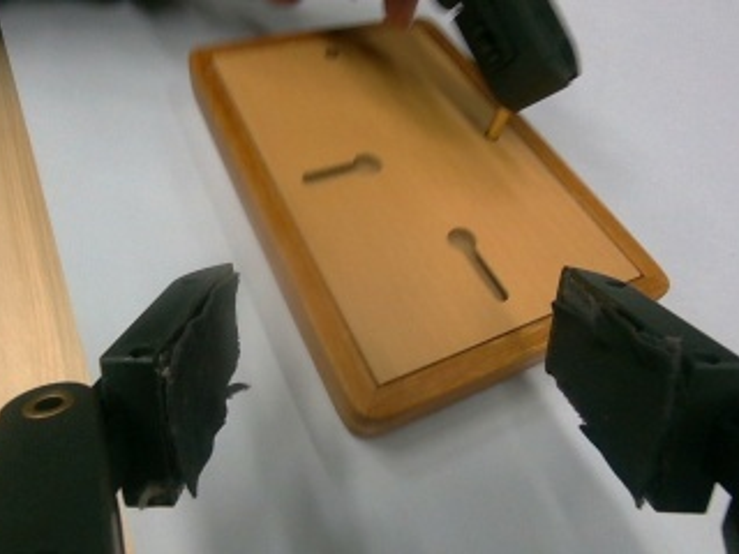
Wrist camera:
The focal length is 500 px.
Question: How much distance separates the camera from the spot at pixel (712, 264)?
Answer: 21.3 centimeters

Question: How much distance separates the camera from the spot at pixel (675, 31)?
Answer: 32.3 centimeters

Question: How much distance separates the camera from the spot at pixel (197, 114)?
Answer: 21.3 centimeters

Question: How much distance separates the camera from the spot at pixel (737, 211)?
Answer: 23.5 centimeters

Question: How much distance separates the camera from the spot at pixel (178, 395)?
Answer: 7.0 centimeters

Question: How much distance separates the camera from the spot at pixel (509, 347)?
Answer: 15.0 centimeters

